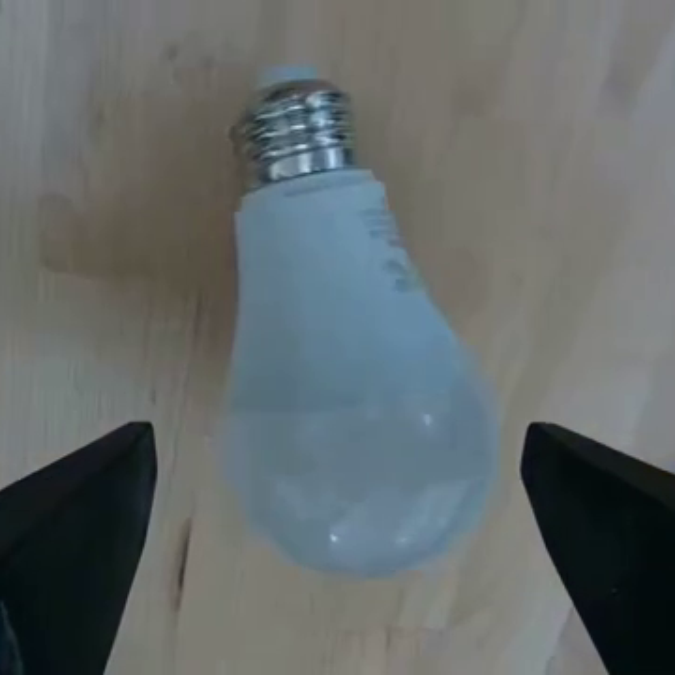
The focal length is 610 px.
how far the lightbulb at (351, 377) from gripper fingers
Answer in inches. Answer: about 0.5 inches
